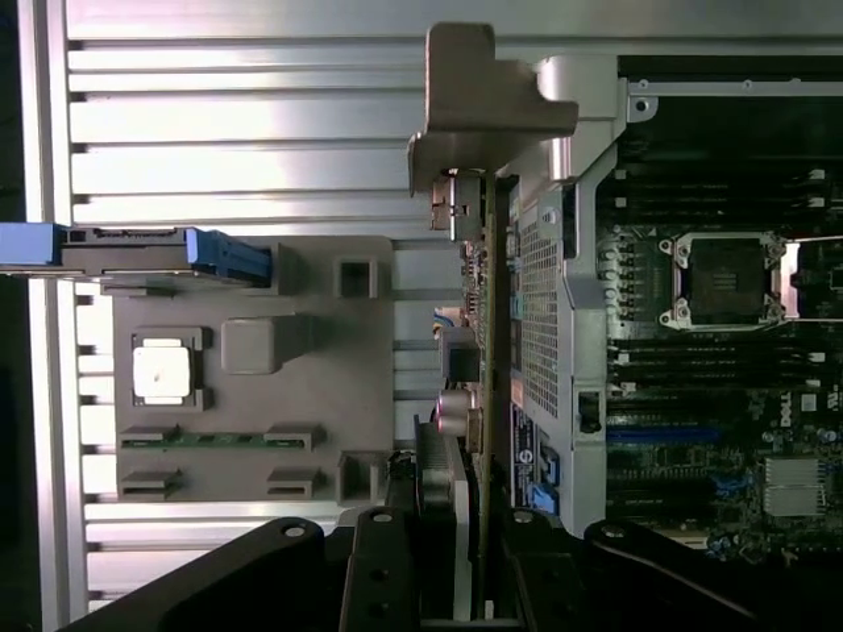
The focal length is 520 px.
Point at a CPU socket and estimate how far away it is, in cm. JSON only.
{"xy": [727, 282], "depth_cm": 39.2}
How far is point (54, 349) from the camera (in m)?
0.409
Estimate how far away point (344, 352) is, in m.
0.406
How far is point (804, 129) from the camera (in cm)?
30.9
